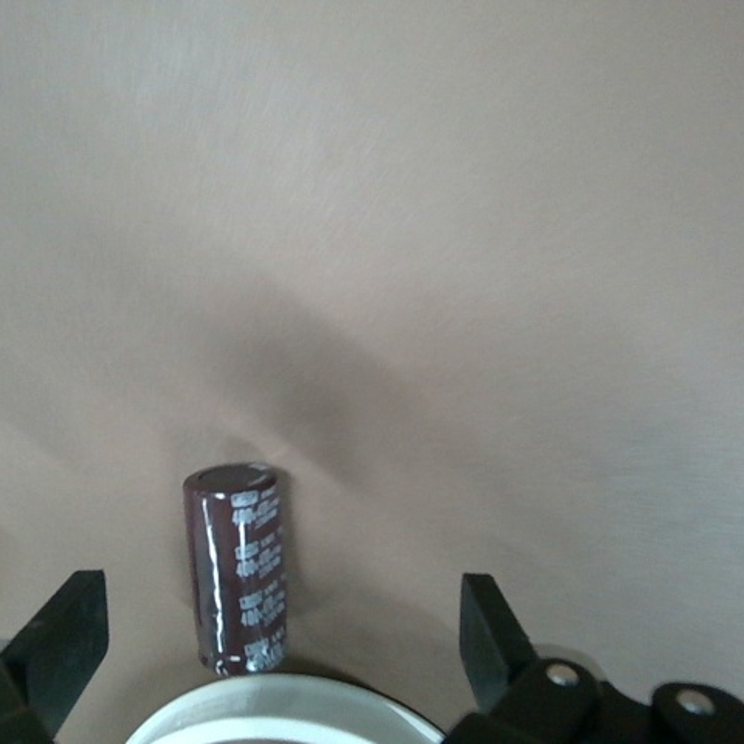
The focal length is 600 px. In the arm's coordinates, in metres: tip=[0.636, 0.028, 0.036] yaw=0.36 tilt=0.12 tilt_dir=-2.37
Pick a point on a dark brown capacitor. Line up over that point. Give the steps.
Dark brown capacitor: pixel (236, 566)
Where the gripper would land: (304, 544)
Error right in the image: about -0.017 m
Error up in the image: about 0.003 m
Image right, in the arm's axes = (cos(yaw), sin(yaw)) = (cos(0.36), sin(0.36)) = (0.936, 0.352)
Image up, in the arm's axes = (-sin(yaw), cos(yaw)) = (-0.352, 0.936)
Move = error right * image right + error up * image up = -0.017 * (0.936, 0.352) + 0.003 * (-0.352, 0.936) = (-0.017, -0.003) m
New position = tip + move = (0.636, 0.028) + (-0.017, -0.003) = (0.619, 0.025) m
Length of the move = sqrt((-0.017)^2 + (-0.003)^2) = 0.017 m
Lined up already (within 0.02 m)? 0.017 < 0.02, so yes
